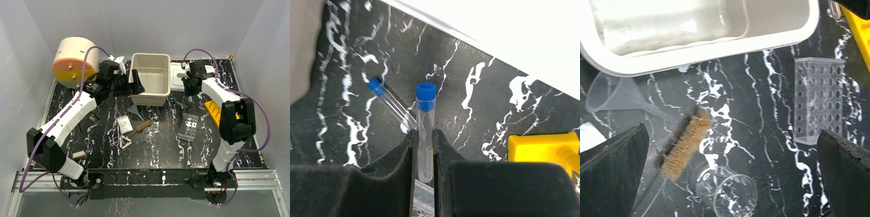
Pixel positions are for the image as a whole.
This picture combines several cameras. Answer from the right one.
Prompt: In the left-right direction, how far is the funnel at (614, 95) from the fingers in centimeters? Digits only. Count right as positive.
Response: -12.7

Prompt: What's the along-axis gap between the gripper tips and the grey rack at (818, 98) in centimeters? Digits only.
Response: 22.6

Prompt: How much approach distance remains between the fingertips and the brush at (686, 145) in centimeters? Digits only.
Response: 9.8

